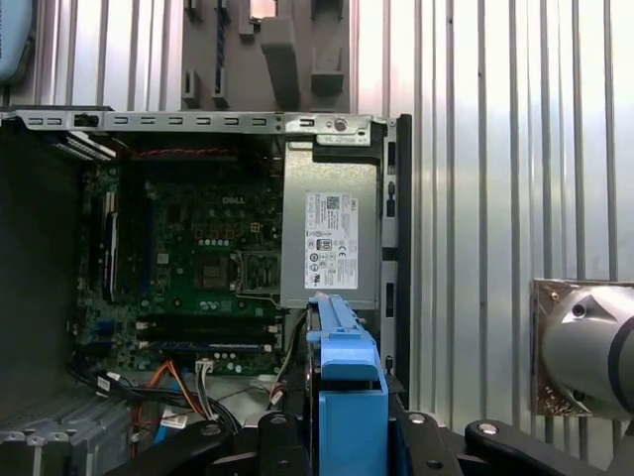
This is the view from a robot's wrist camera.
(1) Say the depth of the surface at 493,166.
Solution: Its depth is about 483 millimeters.
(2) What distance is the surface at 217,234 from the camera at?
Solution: 455 millimeters.
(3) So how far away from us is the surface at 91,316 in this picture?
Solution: About 455 millimeters.
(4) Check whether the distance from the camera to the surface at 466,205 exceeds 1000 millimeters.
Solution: no
